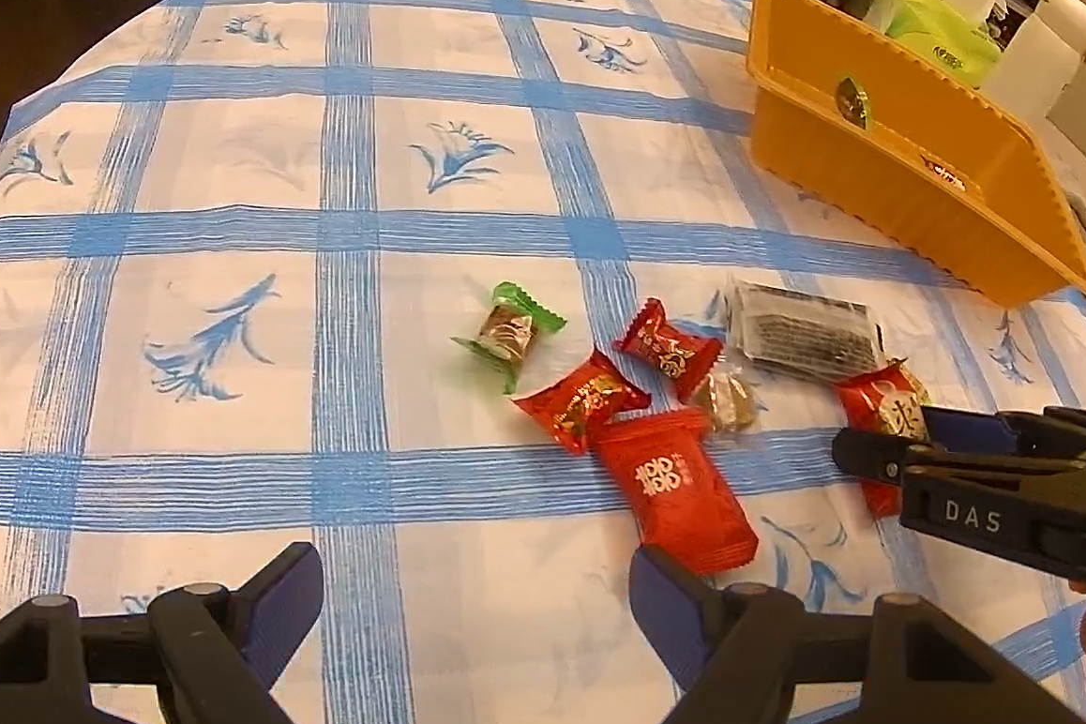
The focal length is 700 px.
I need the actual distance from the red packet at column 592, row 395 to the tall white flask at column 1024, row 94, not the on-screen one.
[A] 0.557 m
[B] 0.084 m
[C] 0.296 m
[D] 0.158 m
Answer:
[A]
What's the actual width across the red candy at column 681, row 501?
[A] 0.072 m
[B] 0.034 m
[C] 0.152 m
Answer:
[B]
